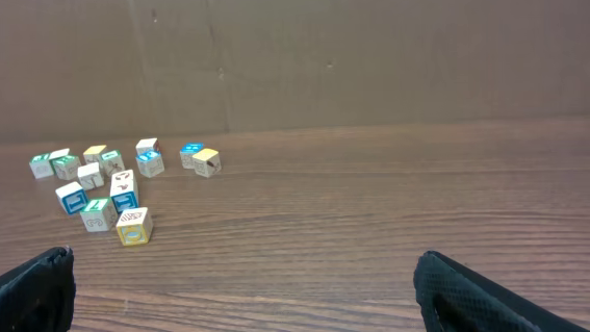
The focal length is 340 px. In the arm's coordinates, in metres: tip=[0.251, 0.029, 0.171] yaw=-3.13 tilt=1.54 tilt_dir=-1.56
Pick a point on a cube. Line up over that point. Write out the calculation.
Cube: at (98, 213)
Going straight down, the gripper lands: below the picture
Error right in the picture ≈ -0.211 m
Error up in the picture ≈ 0.258 m
Picture right, in the arm's axes = (cos(yaw), sin(yaw)) = (cos(-3.13), sin(-3.13)) = (-1.000, -0.012)
Picture up, in the arm's axes = (-sin(yaw), cos(yaw)) = (0.012, -1.000)
Move = error right * picture right + error up * picture up = -0.211 * (-1.000, -0.012) + 0.258 * (0.012, -1.000) = (0.214, -0.255) m
New position = tip + move = (0.251, 0.029) + (0.214, -0.255) = (0.465, -0.226) m
Length of the move = sqrt(0.214^2 + (-0.255)^2) = 0.333 m
Lined up already (within 0.02 m)? 0.333 >= 0.02, so no
